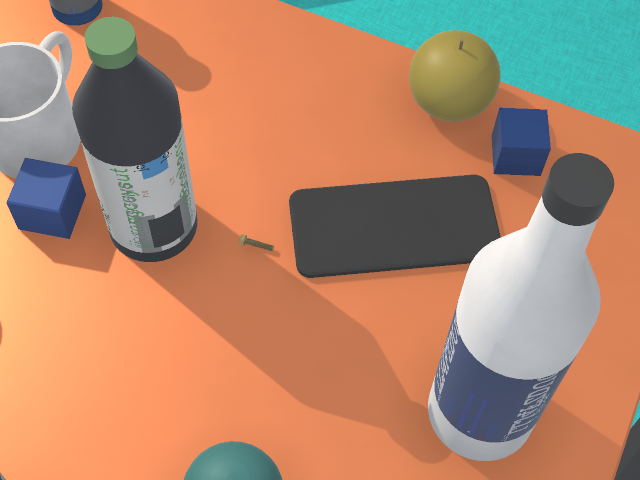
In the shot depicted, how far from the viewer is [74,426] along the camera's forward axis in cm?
73.1

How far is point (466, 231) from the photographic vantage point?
0.81 metres

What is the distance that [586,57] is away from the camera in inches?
70.04

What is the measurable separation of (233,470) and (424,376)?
0.17 meters

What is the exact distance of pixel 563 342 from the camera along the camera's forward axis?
0.56 metres

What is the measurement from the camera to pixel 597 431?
2.419 feet

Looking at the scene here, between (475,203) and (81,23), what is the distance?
0.38 metres

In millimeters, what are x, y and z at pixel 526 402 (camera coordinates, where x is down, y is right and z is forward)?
(98, 125, 628)

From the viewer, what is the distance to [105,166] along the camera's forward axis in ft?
2.26

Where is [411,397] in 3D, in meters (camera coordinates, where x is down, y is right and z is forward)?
(0.113, 0.066, 0.747)

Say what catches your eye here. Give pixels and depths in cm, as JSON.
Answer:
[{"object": "block", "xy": [46, 198], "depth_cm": 77.5}, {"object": "cube", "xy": [520, 141], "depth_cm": 81.4}]

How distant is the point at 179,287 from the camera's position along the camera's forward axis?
0.79 m

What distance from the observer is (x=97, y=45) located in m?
0.62

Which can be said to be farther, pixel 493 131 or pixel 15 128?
pixel 493 131

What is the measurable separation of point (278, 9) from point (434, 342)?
345 millimetres

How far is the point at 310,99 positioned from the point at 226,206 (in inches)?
4.95

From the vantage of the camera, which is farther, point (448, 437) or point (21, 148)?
point (21, 148)

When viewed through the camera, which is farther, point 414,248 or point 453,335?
point 414,248
